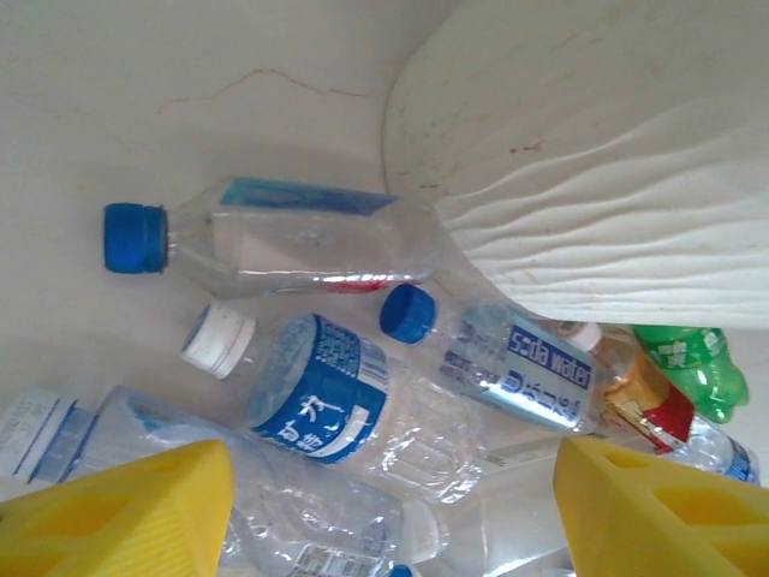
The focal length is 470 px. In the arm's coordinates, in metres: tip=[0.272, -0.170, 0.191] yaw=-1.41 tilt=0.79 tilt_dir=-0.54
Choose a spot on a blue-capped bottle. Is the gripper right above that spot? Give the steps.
Blue-capped bottle: pixel (290, 241)
Where the gripper would land: (207, 395)
Error right in the picture ≈ 0.024 m
Error up in the picture ≈ 0.072 m
Picture right, in the arm's axes = (cos(yaw), sin(yaw)) = (cos(-1.41), sin(-1.41)) = (0.160, -0.987)
Picture up, in the arm's axes = (-sin(yaw), cos(yaw)) = (0.987, 0.160)
Move = error right × picture right + error up × picture up = 0.024 × (0.160, -0.987) + 0.072 × (0.987, 0.160) = (0.075, -0.012) m
Goal = tip + move = (0.272, -0.170) + (0.075, -0.012) = (0.347, -0.182) m
Length of the move = √(0.075² + (-0.012)²) = 0.076 m
Lined up (within 0.02 m)? 0.076 ≥ 0.02, so no
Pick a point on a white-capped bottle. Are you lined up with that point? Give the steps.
White-capped bottle: pixel (319, 390)
Where the gripper would land: (207, 395)
Error right in the picture ≈ 0.034 m
Error up in the picture ≈ 0.005 m
Picture right, in the arm's axes = (cos(yaw), sin(yaw)) = (cos(-1.41), sin(-1.41)) = (0.160, -0.987)
Picture up, in the arm's axes = (-sin(yaw), cos(yaw)) = (0.987, 0.160)
Move = error right × picture right + error up × picture up = 0.034 × (0.160, -0.987) + 0.005 × (0.987, 0.160) = (0.010, -0.033) m
Goal = tip + move = (0.272, -0.170) + (0.010, -0.033) = (0.282, -0.203) m
Length of the move = √(0.010² + (-0.033)²) = 0.034 m
Lined up (within 0.02 m)? 0.034 ≥ 0.02, so no
